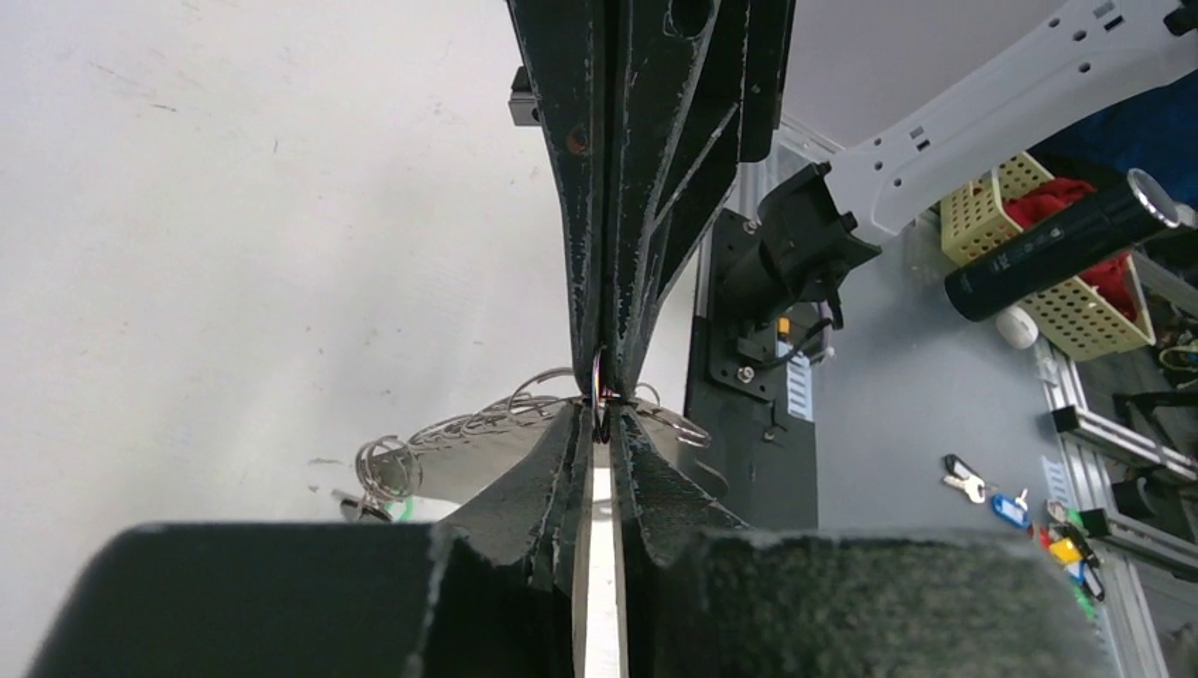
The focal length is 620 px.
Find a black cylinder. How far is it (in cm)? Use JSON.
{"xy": [1121, 215], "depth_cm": 59.3}
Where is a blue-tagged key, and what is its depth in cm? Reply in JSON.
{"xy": [1009, 507], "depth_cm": 61.5}
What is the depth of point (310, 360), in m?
0.376
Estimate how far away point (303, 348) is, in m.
0.377
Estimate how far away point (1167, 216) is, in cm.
58.5
